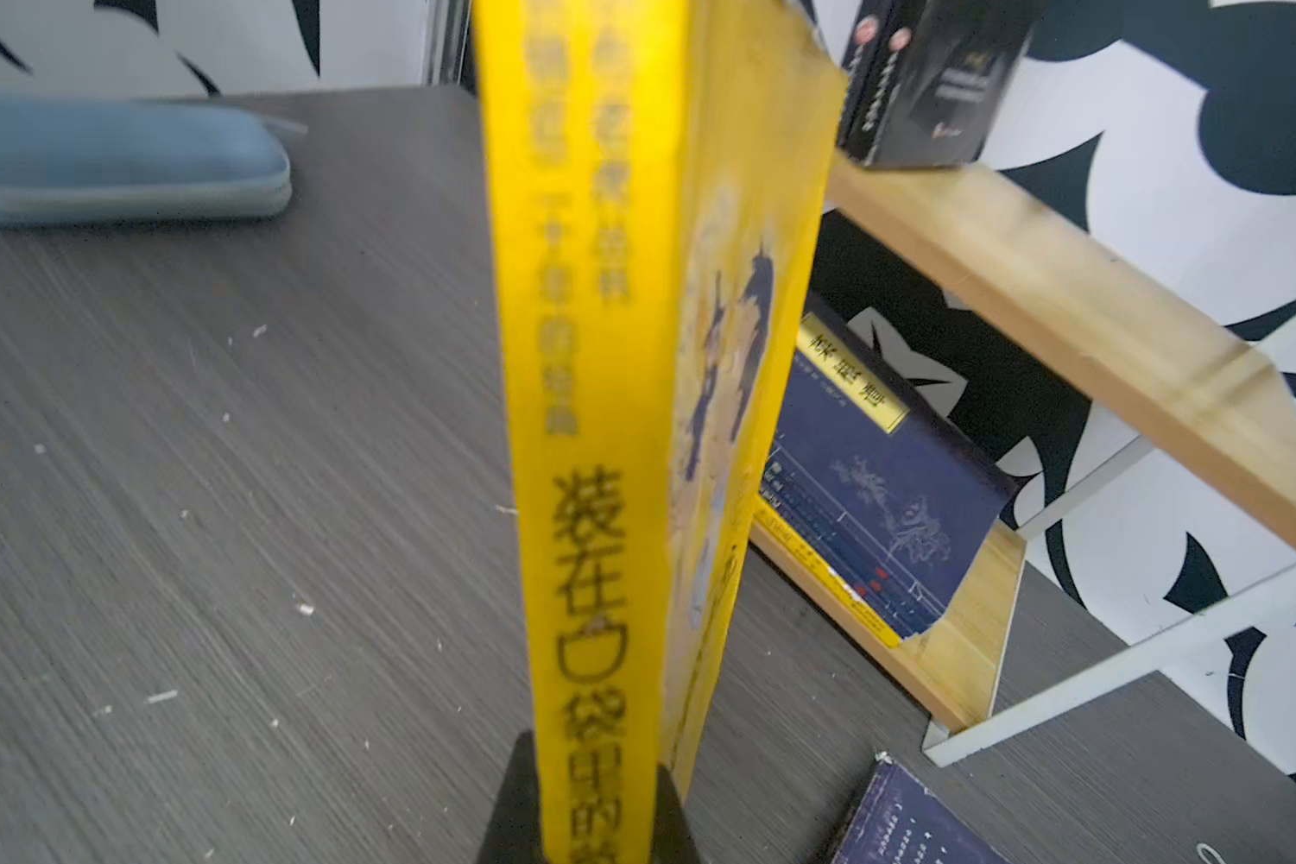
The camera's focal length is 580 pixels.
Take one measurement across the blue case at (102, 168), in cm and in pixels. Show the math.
Physical span ≈ 7.6 cm
Endpoints: (100, 222), (105, 101)
Apparent span = √((105 - 100)² + (222 - 101)²) = 121 px
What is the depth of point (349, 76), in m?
0.623
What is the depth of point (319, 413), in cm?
33.2
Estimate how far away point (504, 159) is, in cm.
4.2
